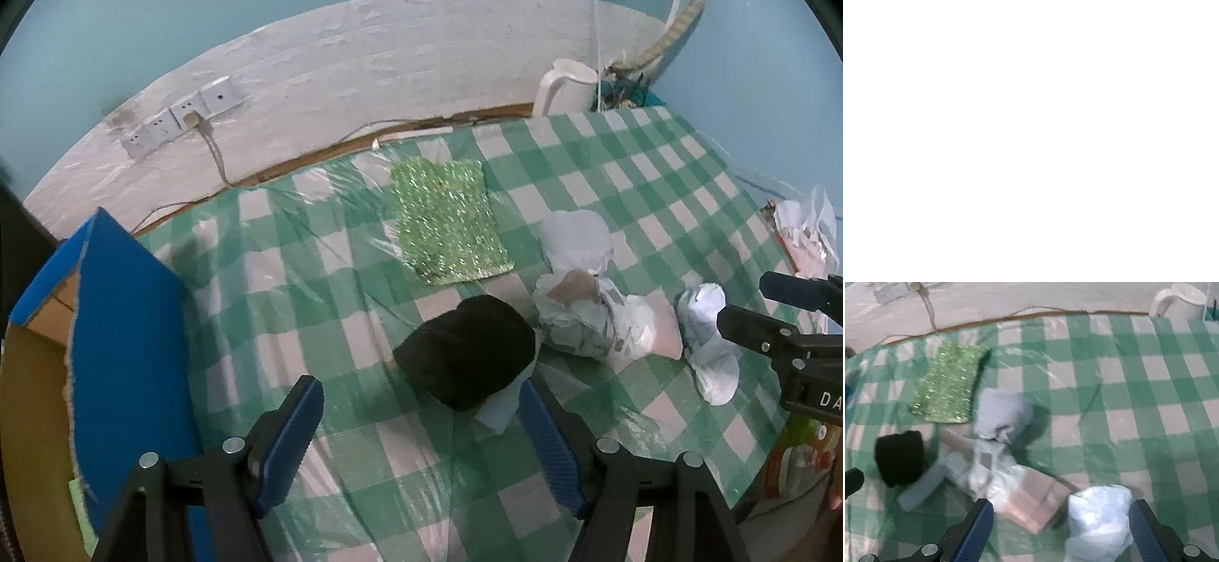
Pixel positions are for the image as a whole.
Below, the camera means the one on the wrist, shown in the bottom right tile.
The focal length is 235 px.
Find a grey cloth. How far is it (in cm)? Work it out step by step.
Pixel: (1002, 415)
Opposite edges: (998, 443), (1009, 390)
Apparent size = sqrt((1009 - 998)^2 + (443 - 390)^2) = 54 px
True size: about 4.7 cm
Depth = focal length * true size / apparent size = 235 * 4.7 / 54 = 20.5 cm
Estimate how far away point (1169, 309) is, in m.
0.560
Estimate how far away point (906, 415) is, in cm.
24.2
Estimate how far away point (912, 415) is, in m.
0.243
